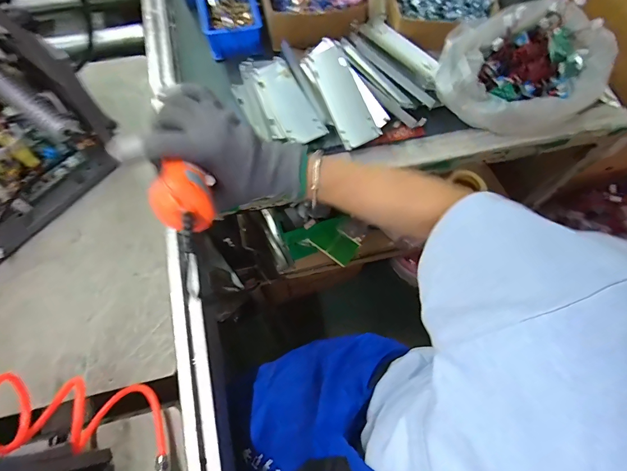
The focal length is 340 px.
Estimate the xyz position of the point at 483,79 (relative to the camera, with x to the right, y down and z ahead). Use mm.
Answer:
(278, -253, 578)

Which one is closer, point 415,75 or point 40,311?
point 40,311

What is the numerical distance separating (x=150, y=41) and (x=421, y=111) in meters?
0.542

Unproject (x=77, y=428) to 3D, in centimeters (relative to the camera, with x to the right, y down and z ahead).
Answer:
(-25.2, 20.6, 36.0)

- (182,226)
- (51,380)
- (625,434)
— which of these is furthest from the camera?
(51,380)

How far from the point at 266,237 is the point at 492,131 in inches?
22.96

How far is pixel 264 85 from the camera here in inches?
23.69

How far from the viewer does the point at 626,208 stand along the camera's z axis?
40.36 inches

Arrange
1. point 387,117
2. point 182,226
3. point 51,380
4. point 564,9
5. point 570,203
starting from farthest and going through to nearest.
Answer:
point 570,203 > point 564,9 > point 387,117 > point 51,380 > point 182,226

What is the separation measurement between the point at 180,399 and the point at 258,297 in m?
0.584

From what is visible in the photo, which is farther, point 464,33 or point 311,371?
point 464,33

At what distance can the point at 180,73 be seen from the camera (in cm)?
66.8

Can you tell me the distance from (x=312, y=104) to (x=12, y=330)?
54.8 cm

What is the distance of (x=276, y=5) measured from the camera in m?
0.733

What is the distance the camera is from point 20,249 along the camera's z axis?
528 millimetres

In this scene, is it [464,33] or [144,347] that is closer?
[144,347]

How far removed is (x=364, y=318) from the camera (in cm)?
124.9

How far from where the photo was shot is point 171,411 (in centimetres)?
43.5

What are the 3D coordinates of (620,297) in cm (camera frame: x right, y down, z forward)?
(13.3, 2.7, 14.4)

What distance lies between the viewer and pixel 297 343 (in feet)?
3.988

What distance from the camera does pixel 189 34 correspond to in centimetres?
69.8

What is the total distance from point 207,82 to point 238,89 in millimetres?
74

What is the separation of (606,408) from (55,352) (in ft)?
1.906
